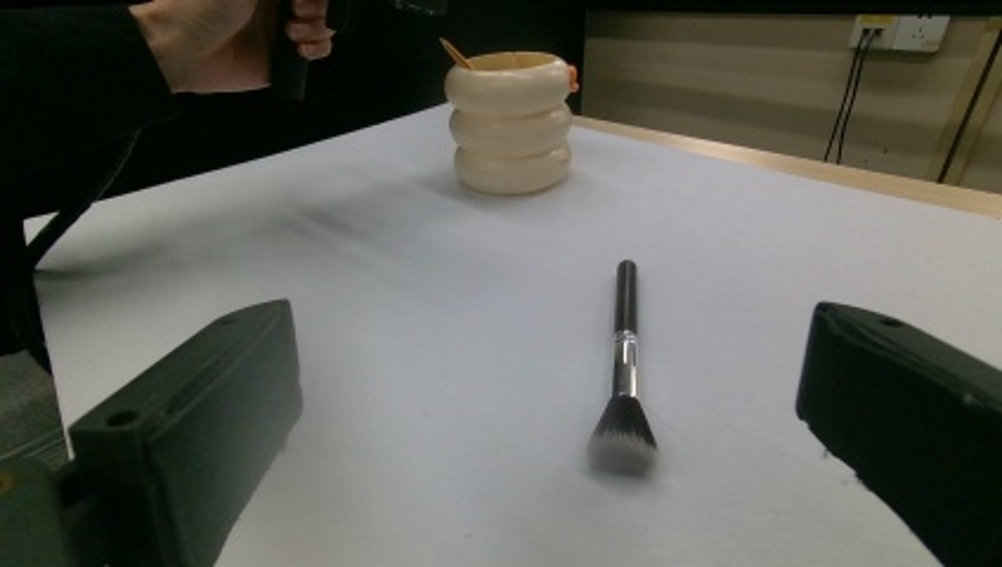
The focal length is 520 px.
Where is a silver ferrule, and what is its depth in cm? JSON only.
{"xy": [625, 360], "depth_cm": 23.8}
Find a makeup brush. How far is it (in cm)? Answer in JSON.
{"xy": [620, 445], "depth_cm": 19.1}
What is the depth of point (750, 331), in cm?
26.1
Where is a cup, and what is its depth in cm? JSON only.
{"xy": [509, 121], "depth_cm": 39.2}
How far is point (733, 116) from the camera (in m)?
1.452
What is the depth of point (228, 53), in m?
0.357
